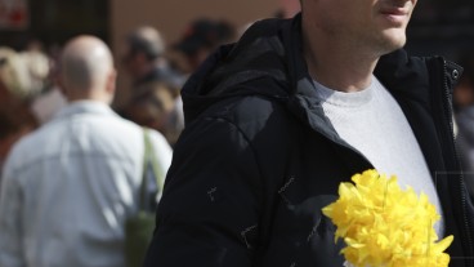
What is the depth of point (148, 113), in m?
16.19
